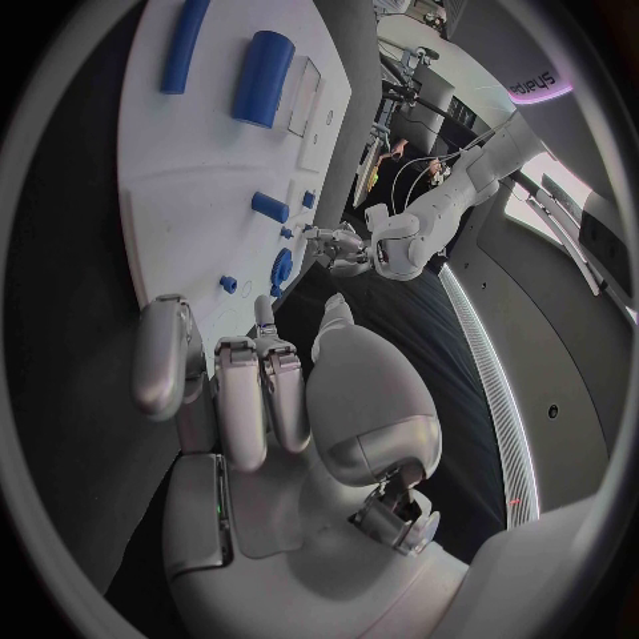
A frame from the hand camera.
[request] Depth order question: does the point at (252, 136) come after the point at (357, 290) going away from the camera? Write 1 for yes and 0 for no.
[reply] 0
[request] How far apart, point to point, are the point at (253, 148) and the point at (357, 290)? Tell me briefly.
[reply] Roughly 50 inches.
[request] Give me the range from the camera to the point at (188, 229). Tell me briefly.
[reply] Estimated at 4 inches.
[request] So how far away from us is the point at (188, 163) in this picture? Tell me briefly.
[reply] That's 3 inches.
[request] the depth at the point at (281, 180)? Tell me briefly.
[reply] Looks like 8 inches.
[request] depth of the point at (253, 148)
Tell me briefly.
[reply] 5 inches from the camera.
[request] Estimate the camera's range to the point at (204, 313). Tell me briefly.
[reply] I'd say 6 inches.
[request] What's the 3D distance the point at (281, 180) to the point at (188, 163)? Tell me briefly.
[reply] They're about 5 inches apart.
